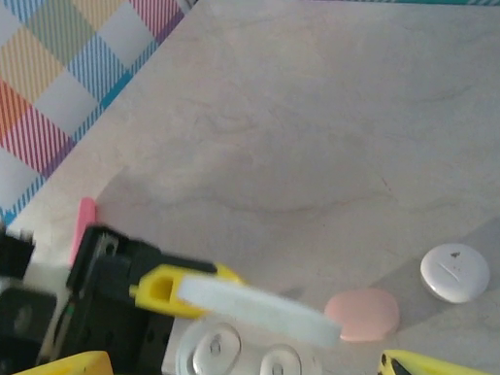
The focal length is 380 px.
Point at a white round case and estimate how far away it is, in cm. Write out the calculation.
Pixel: (455, 272)
Opposite edges: (438, 246), (473, 298)
Apparent size = √((473 - 438)² + (298 - 246)²) = 63 px
Real size ≈ 4.8 cm
Depth = focal length × real size / apparent size = 380 × 4.8 / 63 = 29.0 cm
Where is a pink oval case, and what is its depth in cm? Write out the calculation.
Pixel: (361, 313)
Opposite edges: (359, 289), (365, 341)
Apparent size = √((365 - 359)² + (341 - 289)²) = 52 px
Real size ≈ 4.2 cm
Depth = focal length × real size / apparent size = 380 × 4.2 / 52 = 30.7 cm
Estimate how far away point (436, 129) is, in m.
0.389
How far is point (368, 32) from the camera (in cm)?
49.8
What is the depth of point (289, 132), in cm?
47.1
